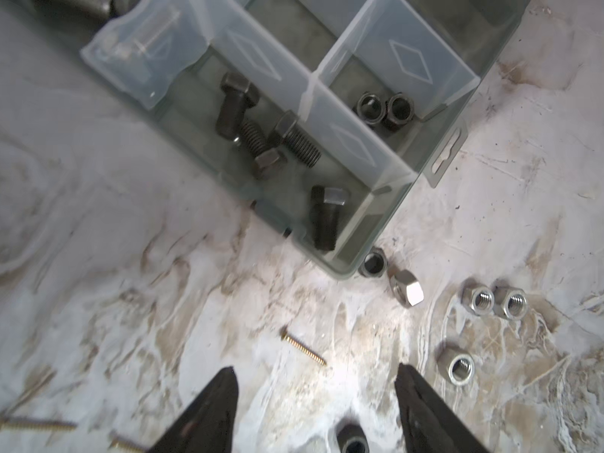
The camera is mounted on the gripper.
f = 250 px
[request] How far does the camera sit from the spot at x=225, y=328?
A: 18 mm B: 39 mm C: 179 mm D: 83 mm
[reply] C: 179 mm
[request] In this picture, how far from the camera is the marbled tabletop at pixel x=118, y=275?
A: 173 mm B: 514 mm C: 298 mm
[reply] A: 173 mm
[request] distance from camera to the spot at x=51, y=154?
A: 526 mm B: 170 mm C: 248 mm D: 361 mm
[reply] B: 170 mm
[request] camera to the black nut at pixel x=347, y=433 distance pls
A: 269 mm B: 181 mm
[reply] B: 181 mm
